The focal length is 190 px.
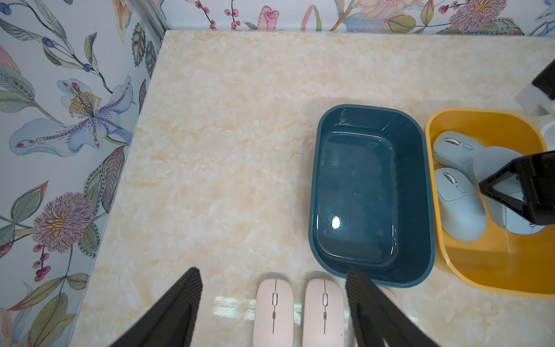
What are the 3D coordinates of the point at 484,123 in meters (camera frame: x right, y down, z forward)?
(0.345, -0.071, 0.320)

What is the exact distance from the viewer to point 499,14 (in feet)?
1.366

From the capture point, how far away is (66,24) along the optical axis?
1.020ft

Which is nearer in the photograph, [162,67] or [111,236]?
[111,236]

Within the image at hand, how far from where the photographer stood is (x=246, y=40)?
459 mm

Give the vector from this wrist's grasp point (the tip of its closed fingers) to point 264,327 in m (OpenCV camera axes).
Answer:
(-0.015, 0.153, 0.173)

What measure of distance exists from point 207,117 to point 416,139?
379 mm

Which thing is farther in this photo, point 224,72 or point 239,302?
point 224,72

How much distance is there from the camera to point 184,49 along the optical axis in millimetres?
459

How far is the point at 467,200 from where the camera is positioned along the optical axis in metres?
0.294

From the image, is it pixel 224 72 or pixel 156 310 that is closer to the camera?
pixel 156 310

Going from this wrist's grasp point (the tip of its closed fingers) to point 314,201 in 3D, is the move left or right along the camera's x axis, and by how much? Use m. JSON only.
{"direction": "right", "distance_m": 0.055}

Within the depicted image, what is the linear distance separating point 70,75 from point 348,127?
1.584 feet

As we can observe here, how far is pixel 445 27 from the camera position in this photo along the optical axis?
1.476ft

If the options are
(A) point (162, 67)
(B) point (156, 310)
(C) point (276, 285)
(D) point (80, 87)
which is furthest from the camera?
(A) point (162, 67)

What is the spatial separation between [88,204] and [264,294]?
14.02 inches

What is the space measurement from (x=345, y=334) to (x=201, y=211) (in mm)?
288

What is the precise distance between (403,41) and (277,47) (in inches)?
11.24

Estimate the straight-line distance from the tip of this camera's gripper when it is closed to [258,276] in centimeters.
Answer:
24.4

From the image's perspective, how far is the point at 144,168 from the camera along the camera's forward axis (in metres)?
0.375

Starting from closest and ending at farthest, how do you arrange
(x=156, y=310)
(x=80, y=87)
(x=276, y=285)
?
(x=156, y=310) → (x=276, y=285) → (x=80, y=87)

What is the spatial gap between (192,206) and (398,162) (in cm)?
37.5

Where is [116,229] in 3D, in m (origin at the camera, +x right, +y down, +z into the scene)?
(-0.279, 0.100, 0.343)

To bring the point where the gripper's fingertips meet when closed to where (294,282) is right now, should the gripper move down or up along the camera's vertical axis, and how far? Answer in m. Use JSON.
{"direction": "down", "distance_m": 0.116}

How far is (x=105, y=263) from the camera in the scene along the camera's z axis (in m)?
0.327

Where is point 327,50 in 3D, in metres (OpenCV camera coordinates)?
(0.119, -0.252, 0.440)

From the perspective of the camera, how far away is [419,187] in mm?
291
